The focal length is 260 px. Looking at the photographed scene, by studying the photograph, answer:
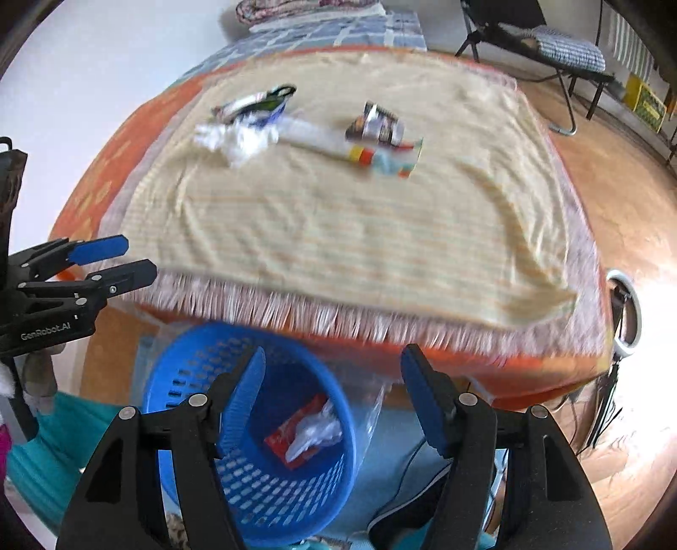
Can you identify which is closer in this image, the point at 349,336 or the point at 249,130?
the point at 349,336

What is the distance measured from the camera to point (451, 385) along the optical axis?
7.9cm

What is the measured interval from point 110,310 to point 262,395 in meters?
0.651

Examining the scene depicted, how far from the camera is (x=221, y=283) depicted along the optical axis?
0.681ft

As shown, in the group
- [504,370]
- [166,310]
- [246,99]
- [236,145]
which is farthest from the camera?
[246,99]

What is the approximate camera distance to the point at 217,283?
0.682 ft

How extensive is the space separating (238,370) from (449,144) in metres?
0.282

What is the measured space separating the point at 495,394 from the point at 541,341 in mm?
191

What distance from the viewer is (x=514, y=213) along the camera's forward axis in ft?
0.615

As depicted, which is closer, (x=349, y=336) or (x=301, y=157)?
(x=349, y=336)

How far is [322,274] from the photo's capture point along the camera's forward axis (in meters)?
0.194

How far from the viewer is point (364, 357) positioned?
211 mm

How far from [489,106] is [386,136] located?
220 millimetres

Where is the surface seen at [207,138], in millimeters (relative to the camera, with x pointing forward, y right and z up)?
(237, -141, 160)

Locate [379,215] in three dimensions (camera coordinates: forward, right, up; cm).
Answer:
(20.7, 3.8, 5.4)

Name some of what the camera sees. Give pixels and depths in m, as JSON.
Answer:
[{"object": "dark foil sachet", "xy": [374, 122], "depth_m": 0.211}]

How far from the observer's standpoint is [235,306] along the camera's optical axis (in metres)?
0.199

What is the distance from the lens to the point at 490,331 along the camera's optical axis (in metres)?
0.164
